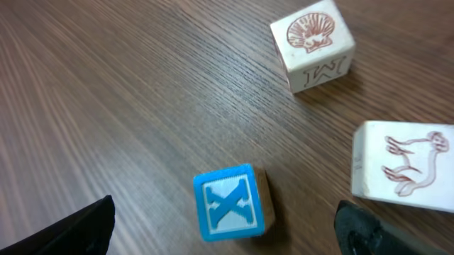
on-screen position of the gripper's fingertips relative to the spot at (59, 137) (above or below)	below
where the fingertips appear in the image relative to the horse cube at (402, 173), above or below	below
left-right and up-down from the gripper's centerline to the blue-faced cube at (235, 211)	right 0.2 in, down 0.2 in
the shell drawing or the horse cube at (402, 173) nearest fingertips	the horse cube
